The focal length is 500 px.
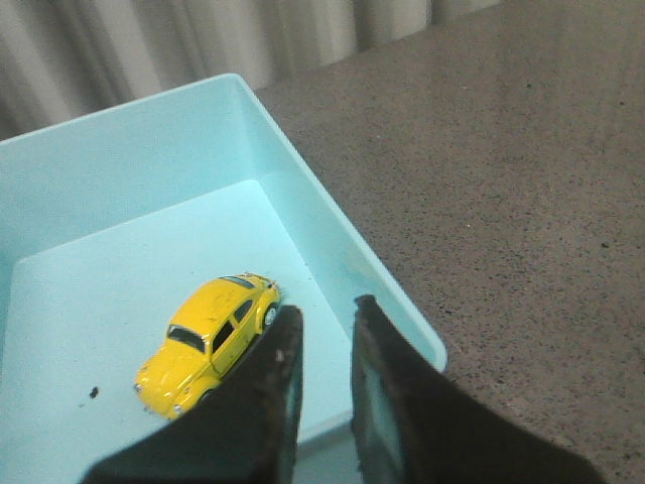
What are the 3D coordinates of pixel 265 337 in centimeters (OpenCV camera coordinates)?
(-1.1, 2.2, 9.3)

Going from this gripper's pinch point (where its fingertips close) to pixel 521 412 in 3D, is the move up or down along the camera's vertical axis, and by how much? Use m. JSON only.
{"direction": "down", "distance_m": 0.069}

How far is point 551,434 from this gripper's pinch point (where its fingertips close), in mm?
199

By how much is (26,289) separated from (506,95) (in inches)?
18.53

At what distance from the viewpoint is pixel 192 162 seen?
1.350 ft

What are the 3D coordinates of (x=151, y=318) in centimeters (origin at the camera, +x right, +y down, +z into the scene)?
(-11.8, 6.6, 34.4)

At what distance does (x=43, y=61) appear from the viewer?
494mm

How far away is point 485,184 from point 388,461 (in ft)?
1.226

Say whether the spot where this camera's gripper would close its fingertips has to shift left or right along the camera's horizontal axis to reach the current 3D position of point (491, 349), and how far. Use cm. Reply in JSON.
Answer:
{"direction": "right", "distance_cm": 10.0}

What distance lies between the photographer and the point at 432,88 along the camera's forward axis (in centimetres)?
54.5

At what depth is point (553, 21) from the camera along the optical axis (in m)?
0.630

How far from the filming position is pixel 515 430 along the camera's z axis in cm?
6.2

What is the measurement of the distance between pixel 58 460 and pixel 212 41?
452 mm

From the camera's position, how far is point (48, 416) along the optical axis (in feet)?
0.977

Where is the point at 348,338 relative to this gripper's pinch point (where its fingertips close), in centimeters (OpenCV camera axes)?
(1.6, 4.0, 19.6)

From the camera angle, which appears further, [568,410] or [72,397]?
[72,397]

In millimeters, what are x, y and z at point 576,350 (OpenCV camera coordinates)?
(147, 74, 291)

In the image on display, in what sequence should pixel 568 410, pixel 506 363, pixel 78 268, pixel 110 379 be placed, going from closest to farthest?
pixel 568 410, pixel 506 363, pixel 110 379, pixel 78 268

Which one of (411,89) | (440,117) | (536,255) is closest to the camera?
(536,255)

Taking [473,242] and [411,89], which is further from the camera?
[411,89]

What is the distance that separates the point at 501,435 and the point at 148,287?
0.340m

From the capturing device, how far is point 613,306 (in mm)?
310

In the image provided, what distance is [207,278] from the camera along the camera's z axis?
0.365 m

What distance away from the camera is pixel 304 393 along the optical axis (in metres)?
0.289

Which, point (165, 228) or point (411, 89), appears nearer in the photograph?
point (165, 228)

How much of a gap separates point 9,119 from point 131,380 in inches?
14.29

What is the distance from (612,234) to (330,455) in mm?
278
